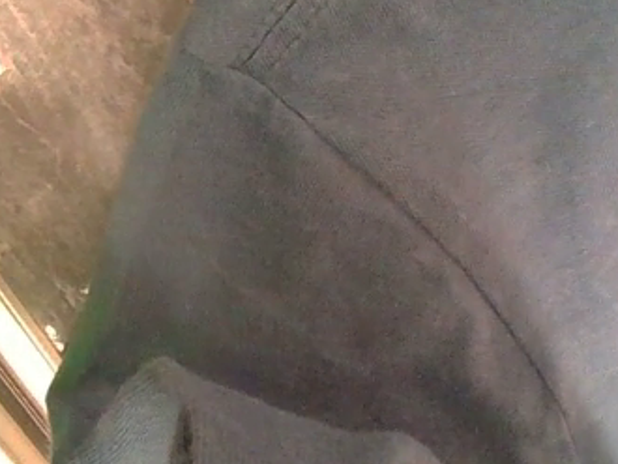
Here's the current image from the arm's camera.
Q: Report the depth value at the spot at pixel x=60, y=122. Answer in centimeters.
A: 13.2 centimeters
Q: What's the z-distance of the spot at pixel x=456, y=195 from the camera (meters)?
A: 0.144 meters
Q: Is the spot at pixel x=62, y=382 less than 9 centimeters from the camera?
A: no
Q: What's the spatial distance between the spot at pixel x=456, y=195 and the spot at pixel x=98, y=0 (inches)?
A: 2.9 inches
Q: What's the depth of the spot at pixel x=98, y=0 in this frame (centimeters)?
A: 12.5 centimeters
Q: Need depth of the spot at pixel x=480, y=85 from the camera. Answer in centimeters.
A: 13.6 centimeters
